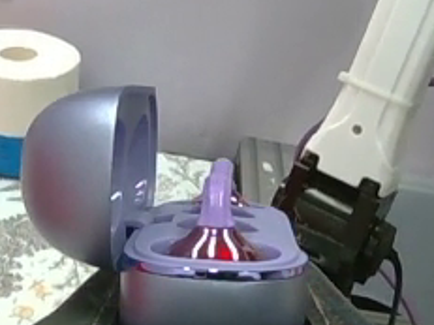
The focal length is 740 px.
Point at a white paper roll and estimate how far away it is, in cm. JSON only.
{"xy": [19, 98], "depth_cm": 65.0}
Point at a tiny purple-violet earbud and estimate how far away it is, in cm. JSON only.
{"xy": [220, 198], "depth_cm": 11.6}
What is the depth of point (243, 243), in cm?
10.5
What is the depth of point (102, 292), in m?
0.11
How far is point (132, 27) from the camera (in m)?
0.77
